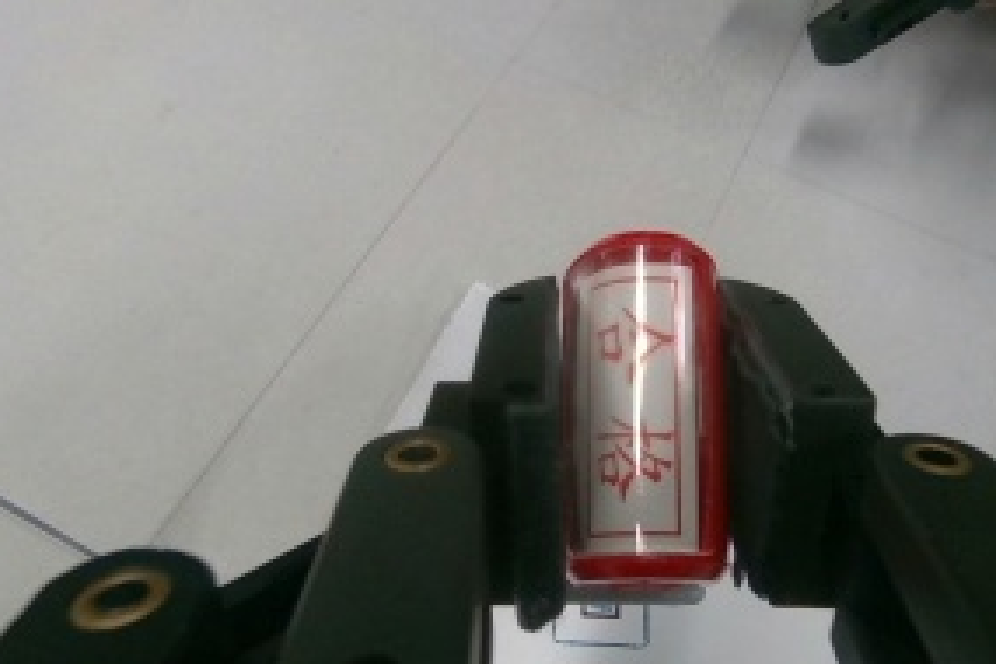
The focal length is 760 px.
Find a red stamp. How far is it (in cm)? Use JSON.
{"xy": [644, 417], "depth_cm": 10.1}
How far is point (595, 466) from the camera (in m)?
0.10
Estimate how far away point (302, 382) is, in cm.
20.9
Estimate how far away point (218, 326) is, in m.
0.21
